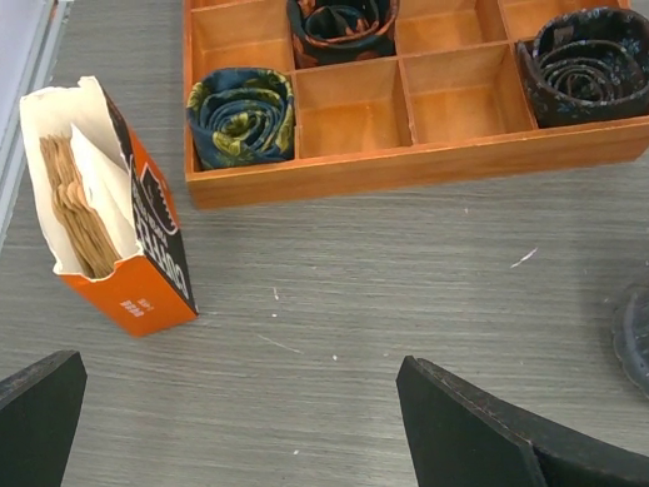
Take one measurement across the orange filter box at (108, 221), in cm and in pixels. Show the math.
Physical span ~ 17.4 cm
Edge pixels: (69, 87), (142, 334)
Span in pixels = sqrt((142 - 69)**2 + (334 - 87)**2) = 258 px
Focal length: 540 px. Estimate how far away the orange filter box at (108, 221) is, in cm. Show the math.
Depth = focal length * physical span / span in pixels = 540 * 17.4 / 258 = 36.4 cm
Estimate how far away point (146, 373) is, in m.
0.41
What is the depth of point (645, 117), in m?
0.37
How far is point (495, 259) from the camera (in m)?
0.40
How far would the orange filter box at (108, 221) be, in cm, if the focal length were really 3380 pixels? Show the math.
Depth = focal length * physical span / span in pixels = 3380 * 17.4 / 258 = 228.0 cm
